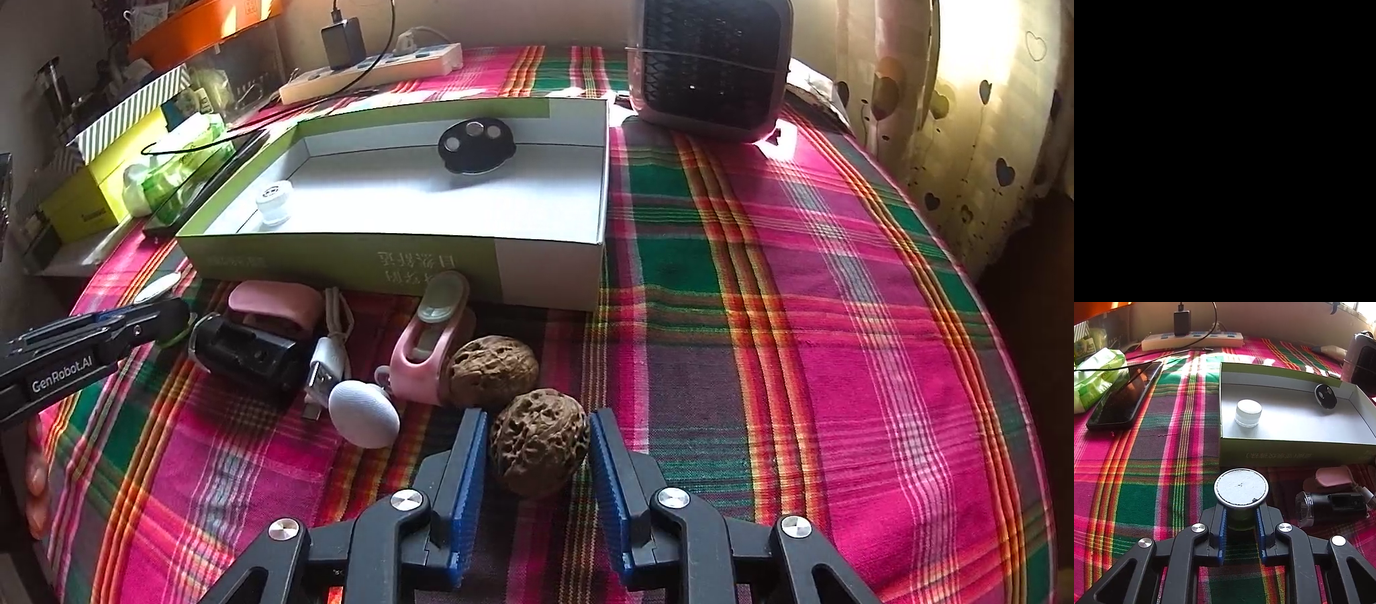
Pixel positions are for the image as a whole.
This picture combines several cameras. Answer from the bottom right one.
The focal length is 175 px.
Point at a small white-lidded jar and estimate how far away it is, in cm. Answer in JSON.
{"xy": [1248, 412], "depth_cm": 17.2}
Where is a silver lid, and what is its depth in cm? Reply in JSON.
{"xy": [1241, 487], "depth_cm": 10.6}
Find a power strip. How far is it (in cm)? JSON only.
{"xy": [1193, 339], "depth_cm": 33.9}
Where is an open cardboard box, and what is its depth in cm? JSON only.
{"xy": [1297, 453], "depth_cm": 14.2}
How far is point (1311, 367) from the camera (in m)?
0.354
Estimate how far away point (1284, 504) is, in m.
0.136
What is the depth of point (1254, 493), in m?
0.102
